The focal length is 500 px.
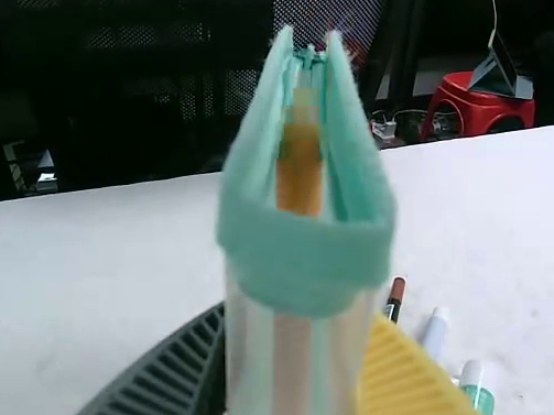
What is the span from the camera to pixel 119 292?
368 millimetres

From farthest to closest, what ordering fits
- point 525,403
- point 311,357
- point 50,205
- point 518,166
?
point 518,166 > point 50,205 > point 525,403 > point 311,357

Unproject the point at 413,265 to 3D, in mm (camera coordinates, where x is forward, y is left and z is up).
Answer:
(399, -110, -47)

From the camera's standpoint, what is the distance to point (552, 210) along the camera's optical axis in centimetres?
46.7

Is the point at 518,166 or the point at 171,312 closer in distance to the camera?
the point at 171,312

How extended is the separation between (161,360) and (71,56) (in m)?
0.514

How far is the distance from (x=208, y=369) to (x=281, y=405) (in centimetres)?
1.7

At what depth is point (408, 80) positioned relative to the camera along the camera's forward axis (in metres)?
2.187

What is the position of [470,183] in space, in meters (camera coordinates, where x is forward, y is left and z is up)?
(0.509, -0.198, 0.025)

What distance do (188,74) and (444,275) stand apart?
14.57 inches

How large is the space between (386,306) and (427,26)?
6.441 feet

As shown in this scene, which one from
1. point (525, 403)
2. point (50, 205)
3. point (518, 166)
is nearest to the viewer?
point (525, 403)

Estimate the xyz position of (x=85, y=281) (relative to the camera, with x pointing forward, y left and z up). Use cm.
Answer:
(37.7, 14.5, -5.6)

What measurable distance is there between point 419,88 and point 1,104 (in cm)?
164.4

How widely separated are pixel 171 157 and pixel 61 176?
0.159 m

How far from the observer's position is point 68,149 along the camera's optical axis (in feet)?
2.152

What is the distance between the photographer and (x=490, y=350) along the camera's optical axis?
32.6 cm

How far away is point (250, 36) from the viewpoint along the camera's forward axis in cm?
55.8

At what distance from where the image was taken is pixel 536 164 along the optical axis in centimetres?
54.5

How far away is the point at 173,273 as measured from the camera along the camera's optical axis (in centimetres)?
38.6

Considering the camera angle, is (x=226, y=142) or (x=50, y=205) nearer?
(x=50, y=205)

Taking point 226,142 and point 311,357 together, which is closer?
point 311,357

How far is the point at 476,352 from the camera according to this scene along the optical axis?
0.325 m
